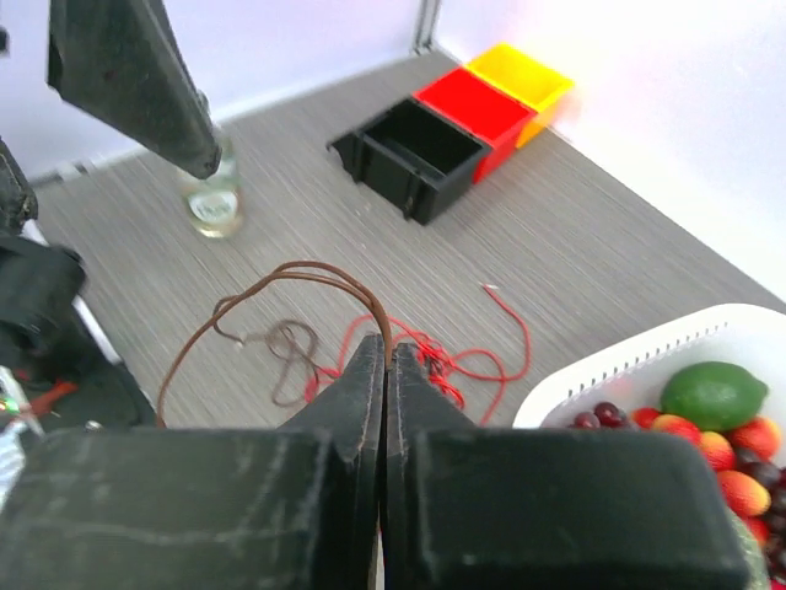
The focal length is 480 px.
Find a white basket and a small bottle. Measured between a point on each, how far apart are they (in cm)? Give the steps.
White basket: at (626, 375), depth: about 39.2 cm
Small bottle: at (211, 199), depth: about 50.4 cm
Offset across the image: about 41.7 cm
Depth offset = 50.4 - 39.2 = 11.2 cm
Distance = sqrt(offset across the image^2 + depth offset^2) = sqrt(41.7^2 + 11.2^2) = 43.2 cm
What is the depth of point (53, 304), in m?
0.352
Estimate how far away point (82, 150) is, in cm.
64.0
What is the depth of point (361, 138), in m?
0.584
